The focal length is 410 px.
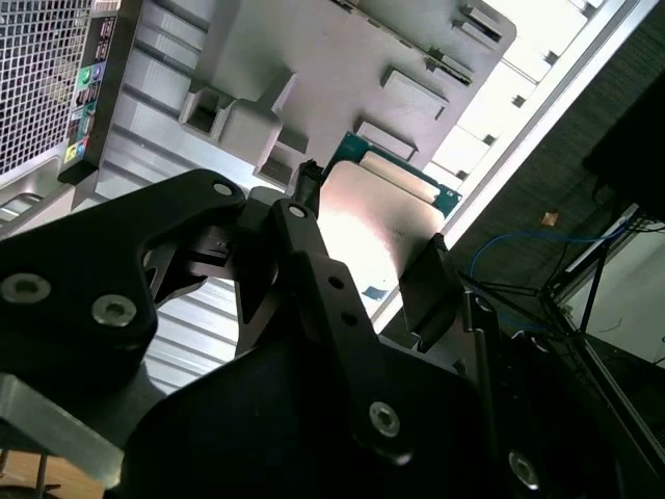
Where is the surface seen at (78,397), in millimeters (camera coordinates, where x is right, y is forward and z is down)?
(-37, 60, 22)

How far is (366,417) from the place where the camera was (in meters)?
0.06

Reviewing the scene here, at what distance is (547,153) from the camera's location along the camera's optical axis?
1.21m

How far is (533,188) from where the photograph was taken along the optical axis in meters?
1.27

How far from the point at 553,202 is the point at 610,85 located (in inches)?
13.99

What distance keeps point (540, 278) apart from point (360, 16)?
4.485ft

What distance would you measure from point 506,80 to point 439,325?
29.8 centimetres

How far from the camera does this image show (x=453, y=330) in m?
0.12

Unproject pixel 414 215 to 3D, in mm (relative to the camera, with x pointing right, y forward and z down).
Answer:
(30, 148, -11)

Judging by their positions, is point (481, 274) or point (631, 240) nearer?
point (631, 240)

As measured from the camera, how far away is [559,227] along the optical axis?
1.34 meters

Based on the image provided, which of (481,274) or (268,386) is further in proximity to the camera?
(481,274)

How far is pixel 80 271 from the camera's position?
67 mm

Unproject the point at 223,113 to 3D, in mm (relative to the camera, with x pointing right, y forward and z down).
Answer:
(-84, 320, -104)

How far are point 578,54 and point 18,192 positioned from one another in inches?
17.77

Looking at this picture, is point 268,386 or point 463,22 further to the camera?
point 463,22

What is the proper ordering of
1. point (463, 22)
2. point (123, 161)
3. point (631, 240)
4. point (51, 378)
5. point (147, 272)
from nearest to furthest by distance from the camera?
point (51, 378), point (147, 272), point (463, 22), point (123, 161), point (631, 240)

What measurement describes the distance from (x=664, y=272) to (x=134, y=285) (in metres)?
1.62

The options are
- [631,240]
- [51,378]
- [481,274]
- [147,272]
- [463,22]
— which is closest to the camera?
[51,378]

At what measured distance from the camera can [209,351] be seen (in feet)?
1.72

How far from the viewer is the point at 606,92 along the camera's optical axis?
1112 mm

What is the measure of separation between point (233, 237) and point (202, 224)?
0.034 feet

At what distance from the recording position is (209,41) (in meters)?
0.33
